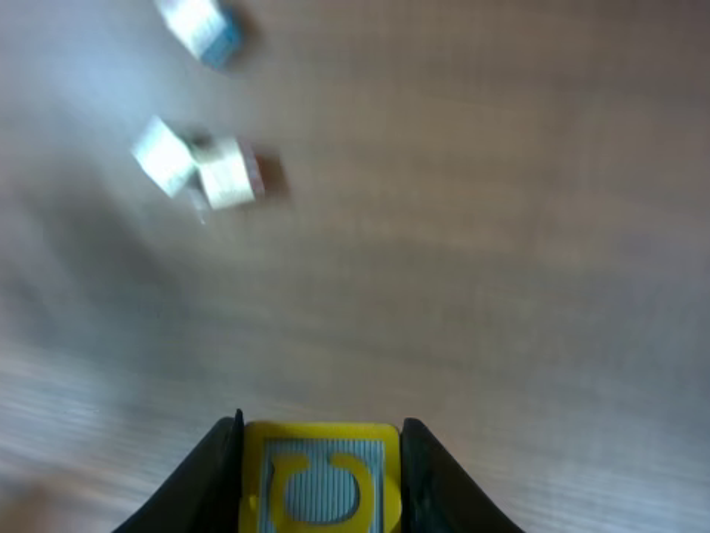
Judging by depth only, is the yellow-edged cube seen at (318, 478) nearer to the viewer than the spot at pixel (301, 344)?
yes

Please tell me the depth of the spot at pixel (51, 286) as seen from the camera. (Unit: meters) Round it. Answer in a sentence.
The spot at pixel (51, 286) has a depth from the camera of 0.36 meters.

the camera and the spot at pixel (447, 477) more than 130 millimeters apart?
no

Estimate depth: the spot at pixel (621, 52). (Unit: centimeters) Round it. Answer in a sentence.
In this image, the depth of the spot at pixel (621, 52) is roughly 29 centimeters.

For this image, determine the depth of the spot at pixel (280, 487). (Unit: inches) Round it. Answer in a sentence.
The z-distance from the camera to the spot at pixel (280, 487) is 3 inches.

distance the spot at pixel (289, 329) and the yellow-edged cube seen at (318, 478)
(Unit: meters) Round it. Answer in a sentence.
distance from the spot at pixel (289, 329) to the yellow-edged cube seen at (318, 478) is roughly 0.26 meters

